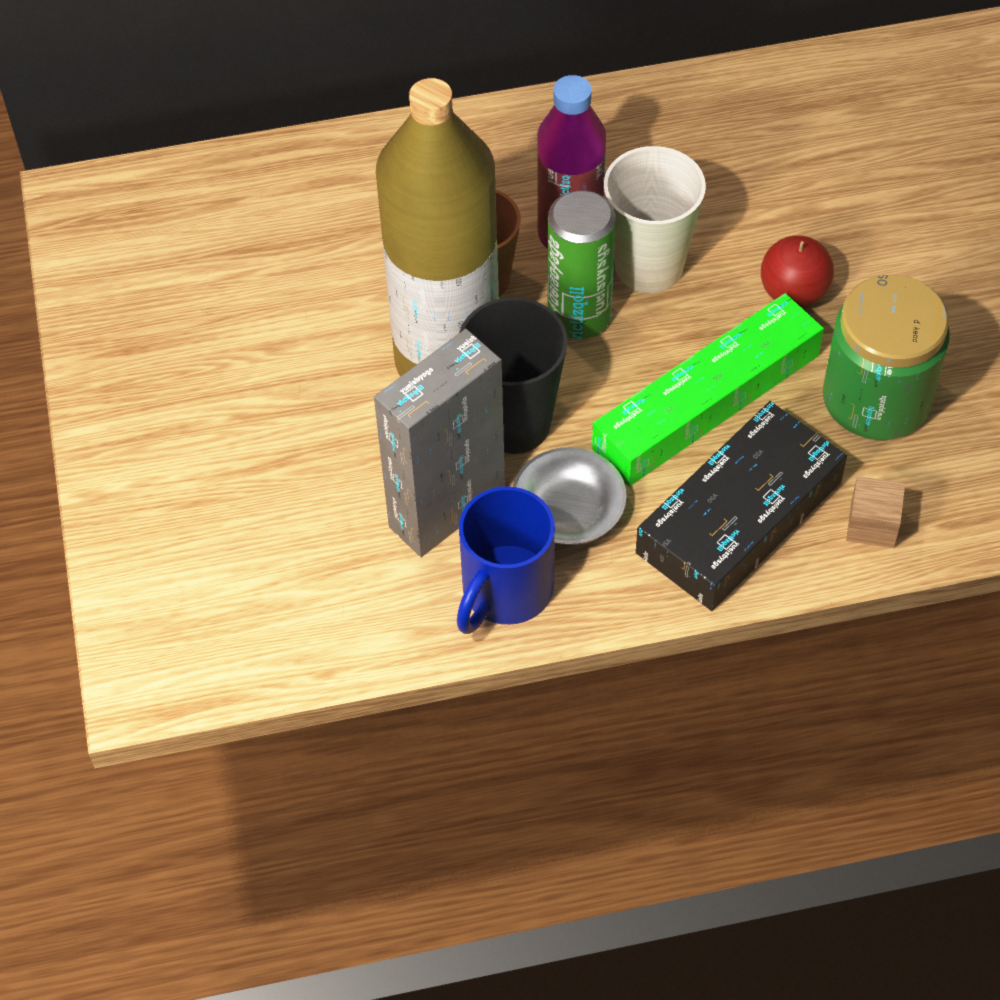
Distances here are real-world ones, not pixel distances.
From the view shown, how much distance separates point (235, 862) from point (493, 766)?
32.3cm

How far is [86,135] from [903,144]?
763 millimetres

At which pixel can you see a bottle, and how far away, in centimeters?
[569,148], 170.6 centimeters

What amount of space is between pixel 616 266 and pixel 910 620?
3.258ft

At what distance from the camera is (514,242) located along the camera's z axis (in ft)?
5.696

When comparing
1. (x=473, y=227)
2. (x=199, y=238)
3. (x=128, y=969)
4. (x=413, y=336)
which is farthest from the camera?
(x=128, y=969)

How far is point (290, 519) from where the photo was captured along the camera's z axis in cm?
167.8

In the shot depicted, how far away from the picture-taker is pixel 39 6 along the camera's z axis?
73.80 inches

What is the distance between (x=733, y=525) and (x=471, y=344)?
25.1 centimetres

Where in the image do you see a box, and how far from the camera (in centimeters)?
(707, 389), 169.0 centimeters

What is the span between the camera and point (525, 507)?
160.3cm

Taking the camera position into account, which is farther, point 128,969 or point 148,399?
point 128,969

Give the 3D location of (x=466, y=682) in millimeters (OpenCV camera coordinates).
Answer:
(-25, 138, 1605)

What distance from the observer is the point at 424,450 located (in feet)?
5.063

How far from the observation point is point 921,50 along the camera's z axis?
193.6cm

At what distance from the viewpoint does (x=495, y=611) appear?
1.609 m

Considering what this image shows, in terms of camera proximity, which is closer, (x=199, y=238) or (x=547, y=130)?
(x=547, y=130)

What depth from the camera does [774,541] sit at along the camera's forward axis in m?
1.642

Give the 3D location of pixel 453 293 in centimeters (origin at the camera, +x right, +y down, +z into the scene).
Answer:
(-3.5, -15.8, 162.1)
